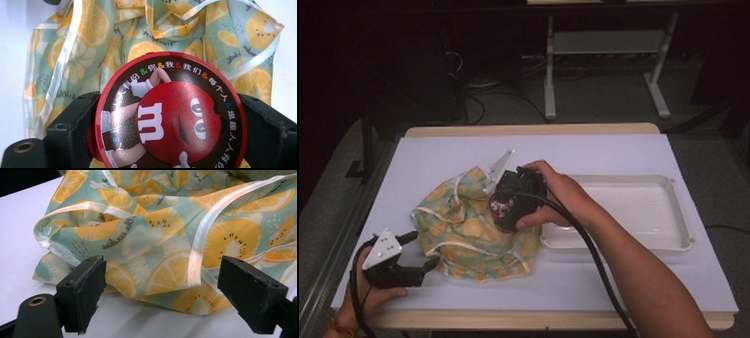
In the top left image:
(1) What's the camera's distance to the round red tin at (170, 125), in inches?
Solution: The depth is 3.1 inches.
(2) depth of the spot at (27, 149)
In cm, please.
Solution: Somewhere near 6.0 centimeters.
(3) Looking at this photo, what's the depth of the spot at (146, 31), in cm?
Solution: The depth is 25.8 centimeters.
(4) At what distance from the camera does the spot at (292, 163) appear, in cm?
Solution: Approximately 6.6 centimeters.
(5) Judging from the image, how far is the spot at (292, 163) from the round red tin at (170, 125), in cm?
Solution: That's roughly 4.3 centimeters.
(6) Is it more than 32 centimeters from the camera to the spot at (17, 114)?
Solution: no
